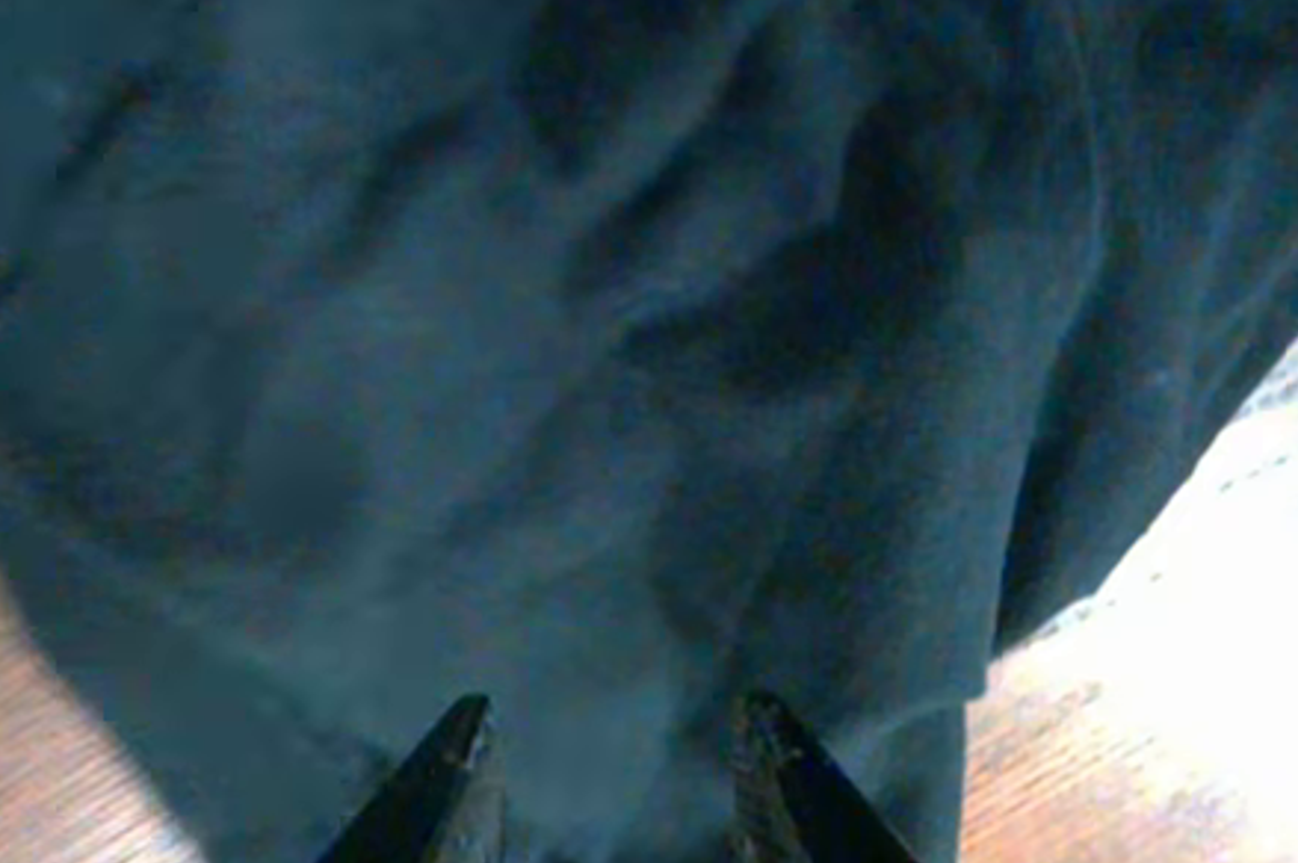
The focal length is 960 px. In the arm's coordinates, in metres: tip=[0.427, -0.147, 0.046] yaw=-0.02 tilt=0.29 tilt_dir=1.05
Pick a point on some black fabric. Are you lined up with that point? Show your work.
Black fabric: pixel (575, 288)
Going straight down, the gripper lands at: (570, 550)
Offset right in the image ≈ 0.000 m
Offset up in the image ≈ 0.041 m
Image right, in the arm's axes = (cos(yaw), sin(yaw)) = (cos(-0.02), sin(-0.02)) = (1.000, -0.020)
Image up, in the arm's axes = (-sin(yaw), cos(yaw)) = (0.020, 1.000)
Move = offset right · image right + offset up · image up = 0.000 · (1.000, -0.020) + 0.041 · (0.020, 1.000) = (0.001, 0.041) m
Goal = tip + move = (0.427, -0.147) + (0.001, 0.041) = (0.428, -0.106) m
Distance to move = √(0.001² + 0.041²) = 0.041 m
Lined up (within 0.02 m)? 0.041 ≥ 0.02, so no
